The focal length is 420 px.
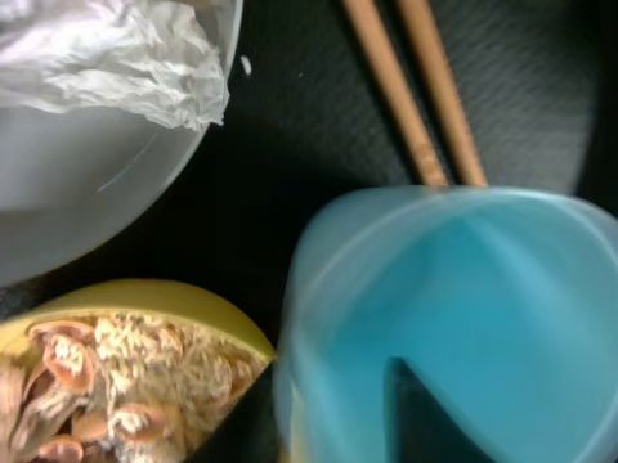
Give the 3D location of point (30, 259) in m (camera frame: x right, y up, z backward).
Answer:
(-0.083, -0.008, -0.130)

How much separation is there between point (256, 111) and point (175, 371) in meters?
0.095

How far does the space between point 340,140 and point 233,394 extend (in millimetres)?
100

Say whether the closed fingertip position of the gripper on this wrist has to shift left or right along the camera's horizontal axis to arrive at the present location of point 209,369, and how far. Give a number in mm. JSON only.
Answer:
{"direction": "left", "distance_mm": 42}

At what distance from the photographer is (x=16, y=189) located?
136 millimetres

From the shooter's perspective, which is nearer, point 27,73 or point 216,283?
point 27,73

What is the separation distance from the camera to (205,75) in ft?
0.388

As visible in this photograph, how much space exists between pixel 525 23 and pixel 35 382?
0.211 meters

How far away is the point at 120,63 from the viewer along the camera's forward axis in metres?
0.118

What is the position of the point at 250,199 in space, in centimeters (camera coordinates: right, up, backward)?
(-2.0, 1.1, -15.1)

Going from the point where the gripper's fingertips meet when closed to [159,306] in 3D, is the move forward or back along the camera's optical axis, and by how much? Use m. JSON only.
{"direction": "forward", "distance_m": 0.024}

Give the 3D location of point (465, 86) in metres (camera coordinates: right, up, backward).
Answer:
(0.057, 0.053, -0.147)

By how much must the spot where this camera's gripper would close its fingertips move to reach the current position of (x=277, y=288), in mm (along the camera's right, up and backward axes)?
(-18, 12, -67)

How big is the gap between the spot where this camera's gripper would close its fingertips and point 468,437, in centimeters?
4.0

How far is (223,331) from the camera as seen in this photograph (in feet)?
0.385

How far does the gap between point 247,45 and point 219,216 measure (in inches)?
2.28

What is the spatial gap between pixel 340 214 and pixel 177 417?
0.092m

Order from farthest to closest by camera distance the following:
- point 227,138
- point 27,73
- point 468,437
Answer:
point 227,138
point 27,73
point 468,437

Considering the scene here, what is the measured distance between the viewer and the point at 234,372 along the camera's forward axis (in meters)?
0.154

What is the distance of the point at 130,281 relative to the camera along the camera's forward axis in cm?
14.3

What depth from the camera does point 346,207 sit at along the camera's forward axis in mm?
155

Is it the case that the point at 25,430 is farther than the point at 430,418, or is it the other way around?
the point at 25,430

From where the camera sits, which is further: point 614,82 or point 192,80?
point 614,82

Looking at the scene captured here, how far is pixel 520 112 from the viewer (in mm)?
153

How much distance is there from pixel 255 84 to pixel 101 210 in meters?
0.063

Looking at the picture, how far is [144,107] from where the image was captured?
0.126 meters

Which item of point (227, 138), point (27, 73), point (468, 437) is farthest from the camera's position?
point (227, 138)
